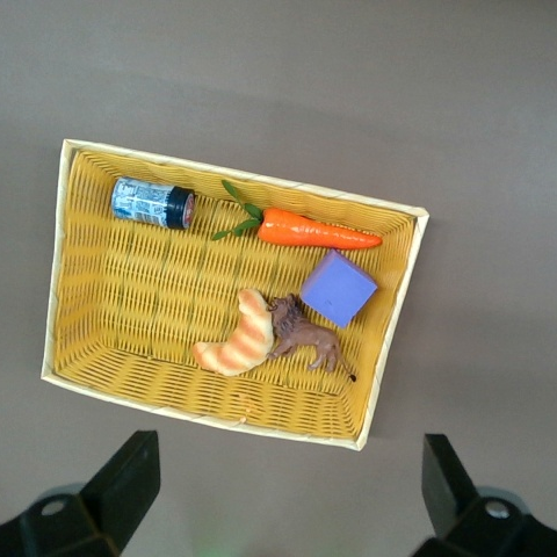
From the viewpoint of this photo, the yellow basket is 22.0 inches away.
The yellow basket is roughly 15.2 inches across.
